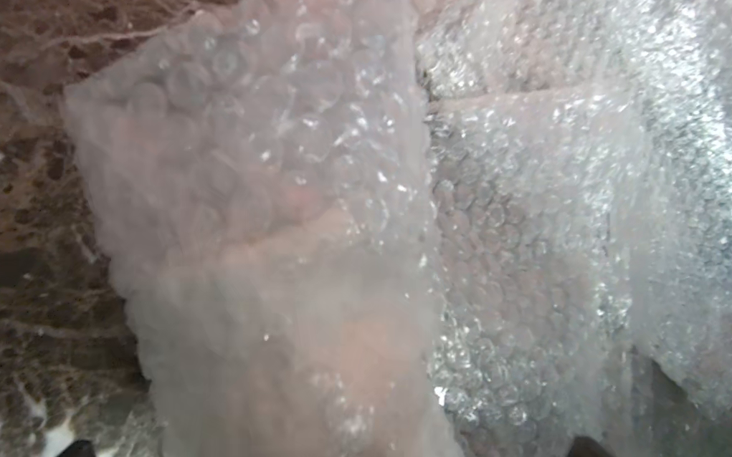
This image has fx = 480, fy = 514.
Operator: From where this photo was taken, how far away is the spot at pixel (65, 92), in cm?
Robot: 12.4 centimetres
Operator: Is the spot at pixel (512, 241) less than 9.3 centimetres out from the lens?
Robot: no
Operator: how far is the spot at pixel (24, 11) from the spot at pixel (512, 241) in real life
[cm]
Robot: 19.9 centimetres
